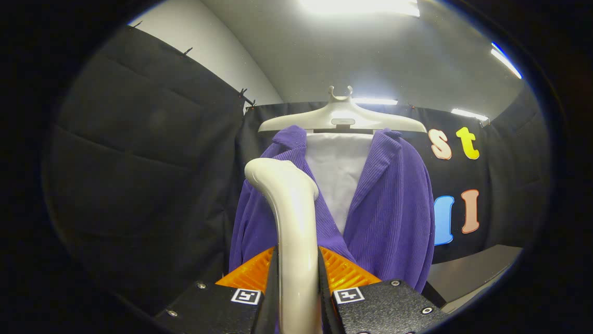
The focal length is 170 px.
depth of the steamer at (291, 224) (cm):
12.2
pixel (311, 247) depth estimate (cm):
11.2
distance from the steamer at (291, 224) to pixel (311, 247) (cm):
2.5
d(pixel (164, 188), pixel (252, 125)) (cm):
67.8
